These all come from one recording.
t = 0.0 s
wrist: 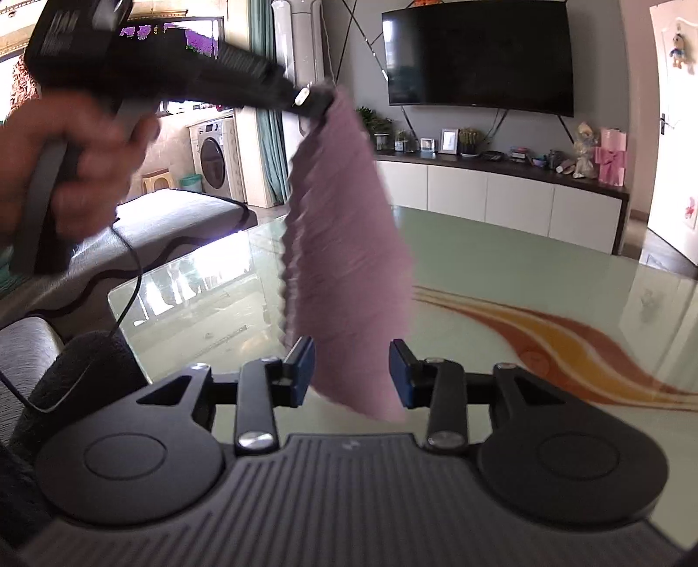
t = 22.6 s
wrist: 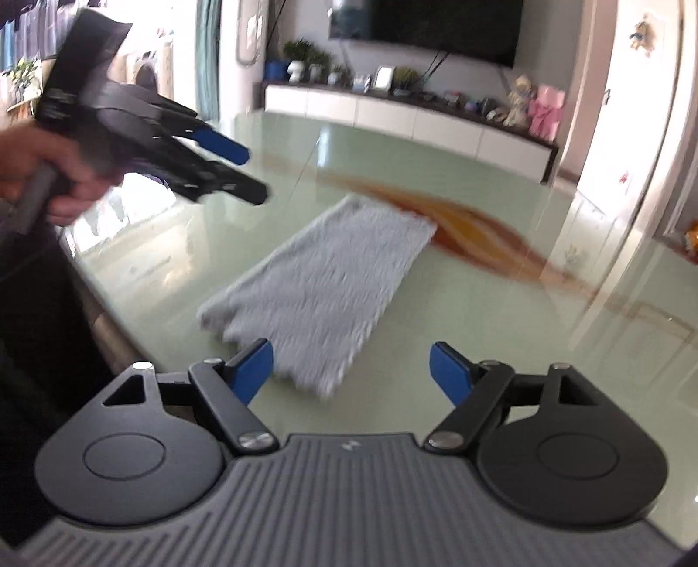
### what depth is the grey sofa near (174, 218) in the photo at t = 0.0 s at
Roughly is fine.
approx. 105 centimetres

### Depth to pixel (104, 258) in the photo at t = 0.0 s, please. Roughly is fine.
approx. 79 centimetres

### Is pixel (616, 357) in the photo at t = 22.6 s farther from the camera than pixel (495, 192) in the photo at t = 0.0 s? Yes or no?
no

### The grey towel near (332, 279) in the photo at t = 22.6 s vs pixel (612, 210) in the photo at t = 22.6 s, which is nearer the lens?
the grey towel near (332, 279) in the photo at t = 22.6 s

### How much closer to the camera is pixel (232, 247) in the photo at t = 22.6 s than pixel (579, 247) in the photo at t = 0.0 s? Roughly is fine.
21 centimetres

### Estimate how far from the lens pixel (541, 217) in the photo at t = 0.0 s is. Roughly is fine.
approx. 150 centimetres

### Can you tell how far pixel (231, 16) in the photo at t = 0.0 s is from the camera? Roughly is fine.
approx. 209 centimetres

